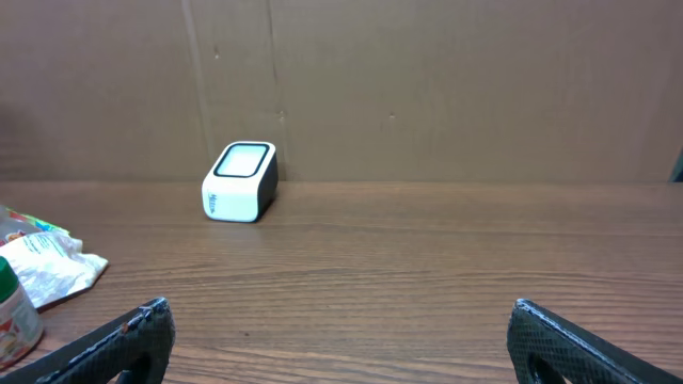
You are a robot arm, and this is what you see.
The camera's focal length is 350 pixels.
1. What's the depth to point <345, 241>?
457 millimetres
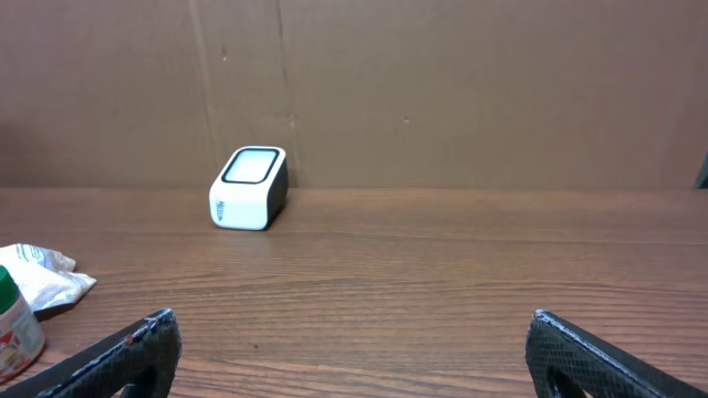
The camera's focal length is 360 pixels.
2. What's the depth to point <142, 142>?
652 millimetres
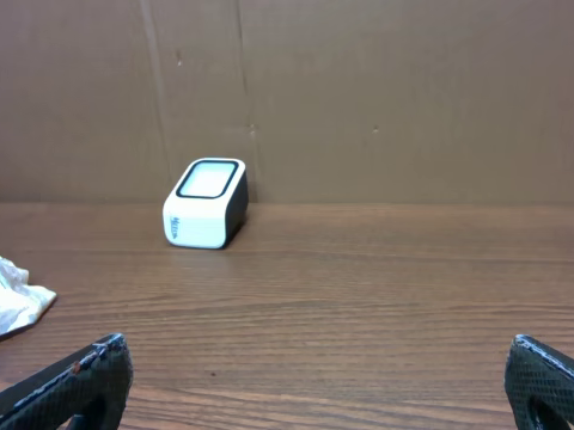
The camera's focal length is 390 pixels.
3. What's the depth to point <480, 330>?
344 millimetres
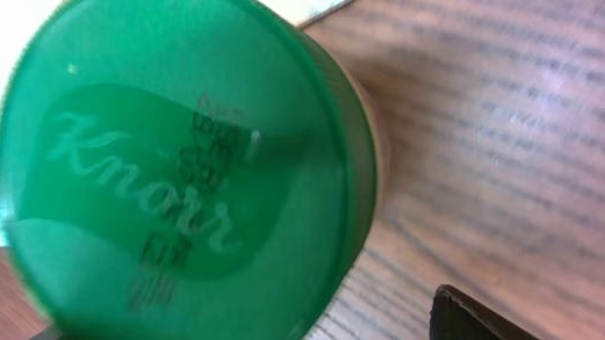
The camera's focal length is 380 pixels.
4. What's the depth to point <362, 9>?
127 millimetres
